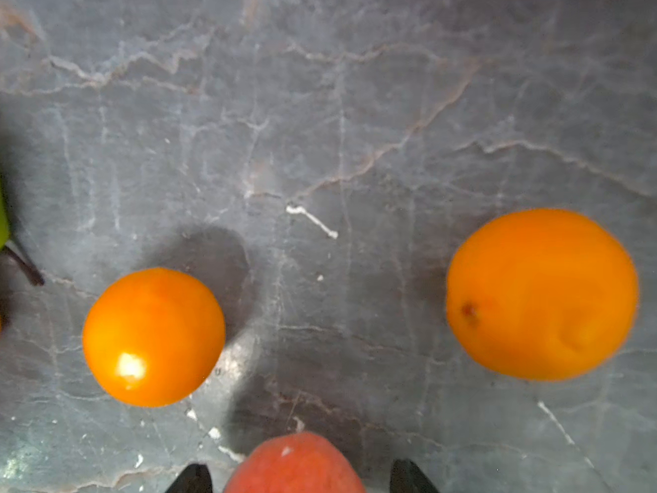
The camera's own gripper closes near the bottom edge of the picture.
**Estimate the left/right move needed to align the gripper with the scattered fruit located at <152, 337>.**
left 3.3 cm

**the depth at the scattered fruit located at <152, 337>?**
7.4 cm

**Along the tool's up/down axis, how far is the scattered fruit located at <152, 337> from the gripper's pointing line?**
up 4.6 cm

